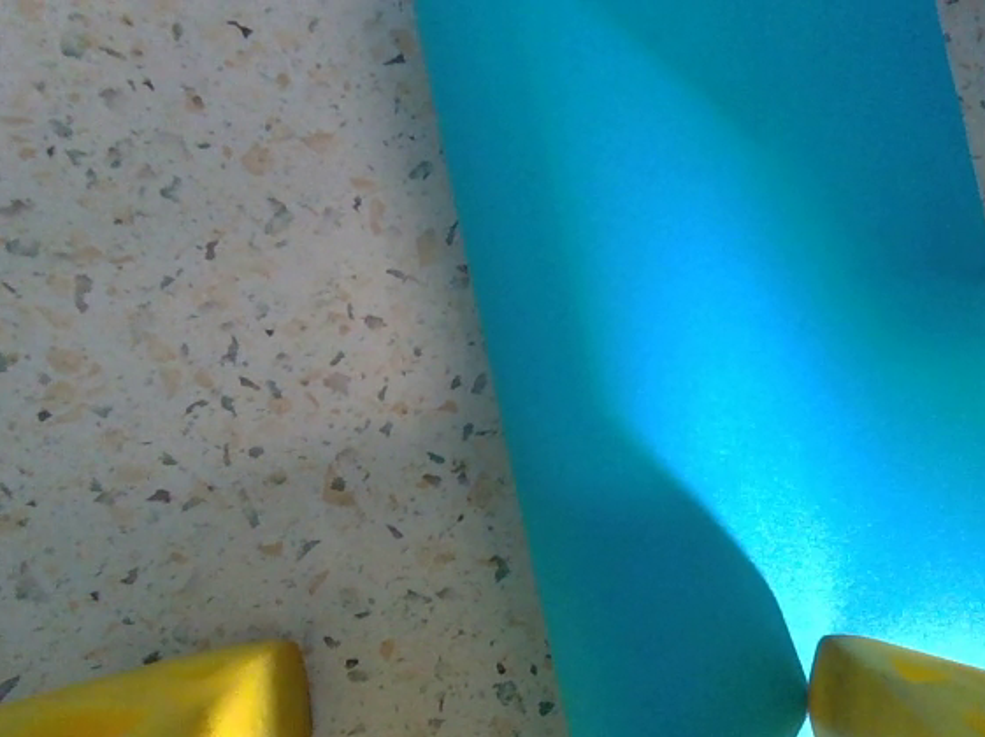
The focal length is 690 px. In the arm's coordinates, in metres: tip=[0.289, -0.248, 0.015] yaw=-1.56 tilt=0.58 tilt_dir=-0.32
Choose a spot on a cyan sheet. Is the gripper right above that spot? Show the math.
Cyan sheet: at (761, 378)
Going straight down, the gripper lands at: (546, 661)
Gap right in the picture ≈ 0.031 m
Gap up in the picture ≈ 0.042 m
Picture right, in the arm's axes = (cos(yaw), sin(yaw)) = (cos(-1.56), sin(-1.56)) = (0.011, -1.000)
Picture up, in the arm's axes = (-sin(yaw), cos(yaw)) = (1.000, 0.011)
Move = gap right · picture right + gap up · picture up = 0.031 · (0.011, -1.000) + 0.042 · (1.000, 0.011) = (0.042, -0.031) m
Target = tip + move = (0.289, -0.248) + (0.042, -0.031) = (0.331, -0.279) m
Length of the move = √(0.042² + (-0.031)²) = 0.052 m
Lined up (within 0.02 m)? 0.052 ≥ 0.02, so no
